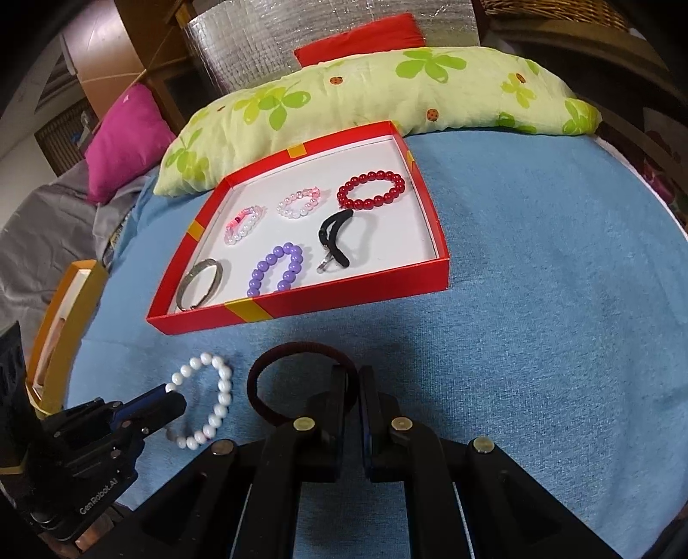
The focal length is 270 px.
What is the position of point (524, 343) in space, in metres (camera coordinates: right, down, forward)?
(0.102, 0.023, 0.128)

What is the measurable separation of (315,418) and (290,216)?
0.702 ft

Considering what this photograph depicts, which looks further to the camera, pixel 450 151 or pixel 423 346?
pixel 450 151

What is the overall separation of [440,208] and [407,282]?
99 millimetres

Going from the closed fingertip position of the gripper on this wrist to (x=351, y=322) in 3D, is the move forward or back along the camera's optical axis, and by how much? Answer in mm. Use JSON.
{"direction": "forward", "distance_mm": 40}

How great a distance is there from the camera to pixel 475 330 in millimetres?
143

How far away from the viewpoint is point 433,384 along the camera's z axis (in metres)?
0.133

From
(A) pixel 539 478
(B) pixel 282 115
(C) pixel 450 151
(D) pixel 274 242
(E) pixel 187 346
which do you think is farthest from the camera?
(B) pixel 282 115

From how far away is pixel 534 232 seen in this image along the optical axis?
169mm

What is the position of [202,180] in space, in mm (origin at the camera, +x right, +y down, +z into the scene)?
(-261, -219, 382)

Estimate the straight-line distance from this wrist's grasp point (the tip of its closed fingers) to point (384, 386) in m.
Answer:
0.023

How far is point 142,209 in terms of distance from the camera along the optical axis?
0.494 meters

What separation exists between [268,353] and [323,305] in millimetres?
63

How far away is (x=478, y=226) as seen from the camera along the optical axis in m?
0.187

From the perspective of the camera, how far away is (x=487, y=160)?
0.238 m

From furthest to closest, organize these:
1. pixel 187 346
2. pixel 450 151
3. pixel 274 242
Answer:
pixel 450 151 > pixel 274 242 > pixel 187 346

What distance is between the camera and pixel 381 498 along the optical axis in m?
0.107

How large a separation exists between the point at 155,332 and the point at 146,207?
0.481 m

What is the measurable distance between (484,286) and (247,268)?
7.75 inches

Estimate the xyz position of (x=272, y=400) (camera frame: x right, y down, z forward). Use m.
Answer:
(-0.048, 0.061, 0.154)

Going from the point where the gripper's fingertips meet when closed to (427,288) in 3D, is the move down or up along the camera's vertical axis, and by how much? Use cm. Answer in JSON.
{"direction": "up", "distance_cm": 4.6}

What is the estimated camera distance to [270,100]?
0.302 metres

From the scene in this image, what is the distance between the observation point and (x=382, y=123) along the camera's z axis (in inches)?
11.35

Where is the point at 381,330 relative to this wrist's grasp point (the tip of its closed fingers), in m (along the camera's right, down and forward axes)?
(0.019, -0.020, 0.031)

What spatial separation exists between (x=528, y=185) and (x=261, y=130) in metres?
0.366

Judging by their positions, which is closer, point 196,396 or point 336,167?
point 196,396
